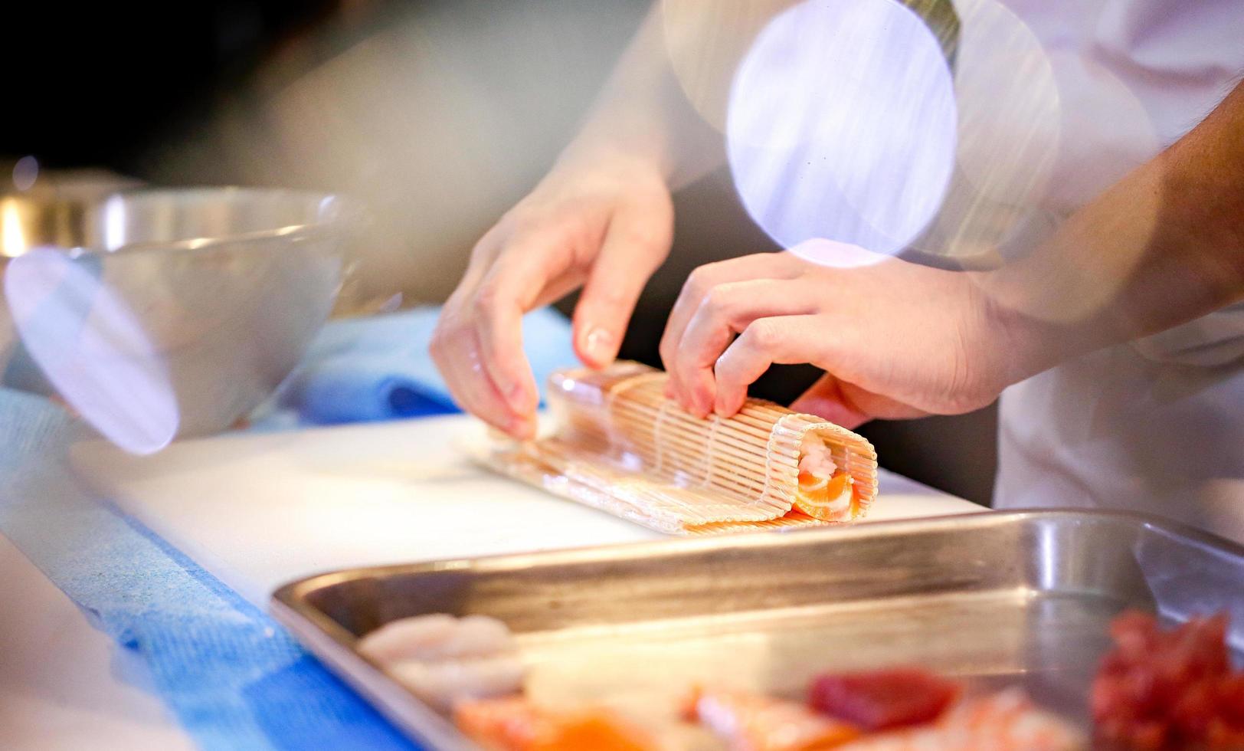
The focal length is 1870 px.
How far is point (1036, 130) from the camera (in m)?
0.986
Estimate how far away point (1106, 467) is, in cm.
97.2
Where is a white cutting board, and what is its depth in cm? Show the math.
Location: (364, 503)
Edge pixels: (77, 472), (979, 509)
Span in the image = √((979 - 77)² + (509 - 472)²) = 903 px
Real span ≈ 45.0 cm
Distance from the camera = focal length · real span / span in the image = 1870 · 45.0 / 903 = 93.2 cm
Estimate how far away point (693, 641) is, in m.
0.702
